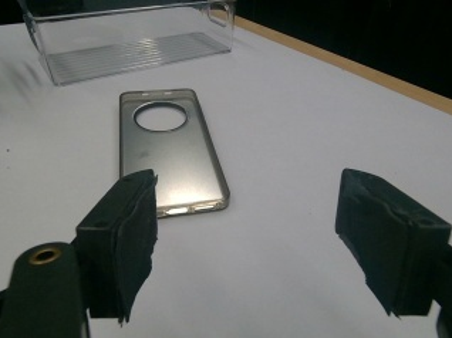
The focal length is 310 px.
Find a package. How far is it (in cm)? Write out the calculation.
Position in the image: (127, 33)
Edge pixels: (33, 42), (230, 42)
Span in pixels = 230 - 33 = 197 px
Actual span ≈ 25.2 cm
Distance = focal length × actual span / span in pixels = 310 × 25.2 / 197 = 39.7 cm
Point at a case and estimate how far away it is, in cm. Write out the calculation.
Position in the image: (165, 152)
Edge pixels: (120, 158), (212, 145)
Span in pixels = √((212 - 120)² + (158 - 145)²) = 93 px
Actual span ≈ 8.0 cm
Distance = focal length × actual span / span in pixels = 310 × 8.0 / 93 = 26.7 cm
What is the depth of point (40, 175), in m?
0.243
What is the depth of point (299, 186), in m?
0.249
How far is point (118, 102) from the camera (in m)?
0.334
